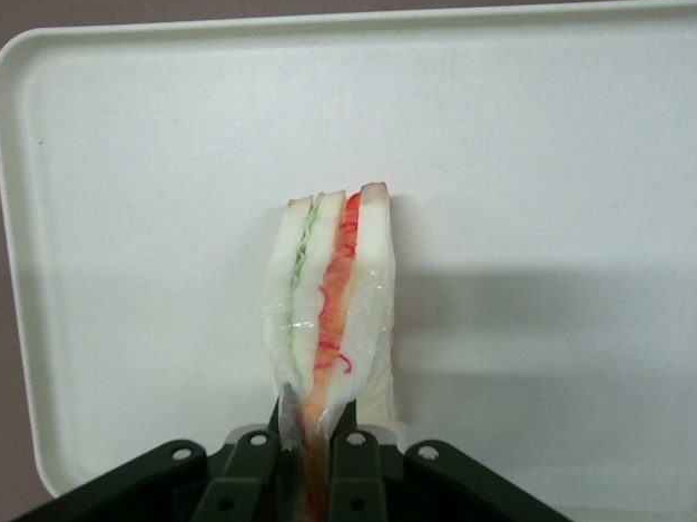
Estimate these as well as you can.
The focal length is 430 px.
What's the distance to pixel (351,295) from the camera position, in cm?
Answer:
Relative to the camera, pixel (351,295) sits at a depth of 14.7cm.
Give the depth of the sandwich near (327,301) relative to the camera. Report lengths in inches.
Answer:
Looking through the camera, the sandwich near (327,301) is about 5.8in away.
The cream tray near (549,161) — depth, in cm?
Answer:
The cream tray near (549,161) is at a depth of 20.4cm.
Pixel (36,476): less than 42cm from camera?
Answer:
yes
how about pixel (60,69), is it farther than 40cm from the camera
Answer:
no
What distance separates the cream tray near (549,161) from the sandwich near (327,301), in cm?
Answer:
Between the cream tray near (549,161) and the sandwich near (327,301), the distance is 13.2cm.
